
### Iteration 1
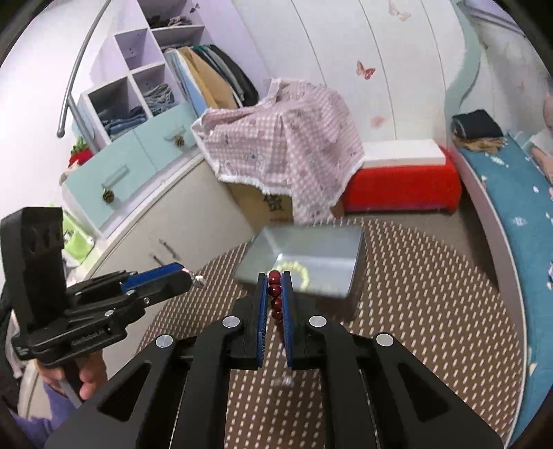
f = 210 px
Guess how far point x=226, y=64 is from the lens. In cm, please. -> It's roughly 100.8 centimetres from the lens.

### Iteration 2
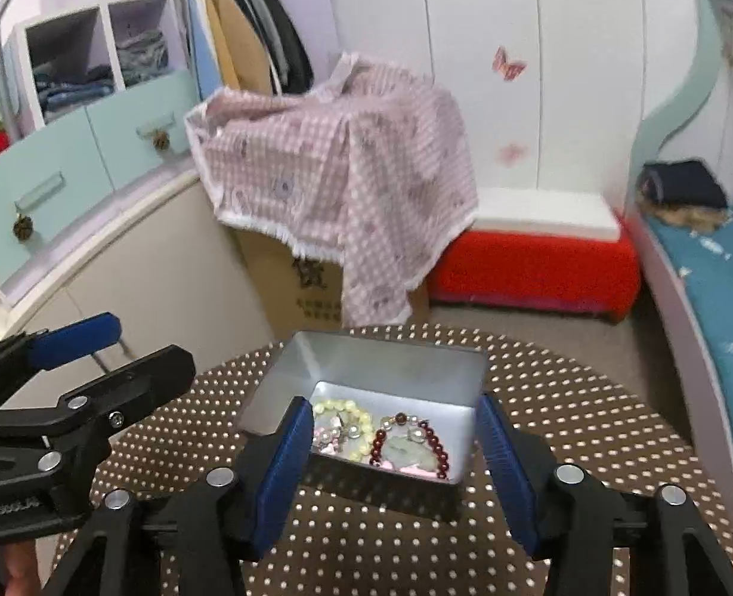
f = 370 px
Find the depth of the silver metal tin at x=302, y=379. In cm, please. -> Roughly 28.8 centimetres from the viewpoint.
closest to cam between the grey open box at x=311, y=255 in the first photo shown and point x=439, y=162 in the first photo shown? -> It's the grey open box at x=311, y=255 in the first photo shown.
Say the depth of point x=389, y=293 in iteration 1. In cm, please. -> Estimated at 22.5 centimetres.
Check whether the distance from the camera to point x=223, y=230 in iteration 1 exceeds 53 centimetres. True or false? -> true
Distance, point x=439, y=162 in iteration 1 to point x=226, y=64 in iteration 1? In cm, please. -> Roughly 138.6 centimetres.
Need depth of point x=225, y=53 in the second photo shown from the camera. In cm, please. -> It's roughly 85.3 centimetres from the lens.
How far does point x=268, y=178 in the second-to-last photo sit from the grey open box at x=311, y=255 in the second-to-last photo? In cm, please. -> roughly 56.6 centimetres
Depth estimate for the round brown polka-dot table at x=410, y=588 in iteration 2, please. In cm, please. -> Depth: 16.9 centimetres.
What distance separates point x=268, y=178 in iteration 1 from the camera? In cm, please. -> Roughly 81.8 centimetres from the viewpoint.
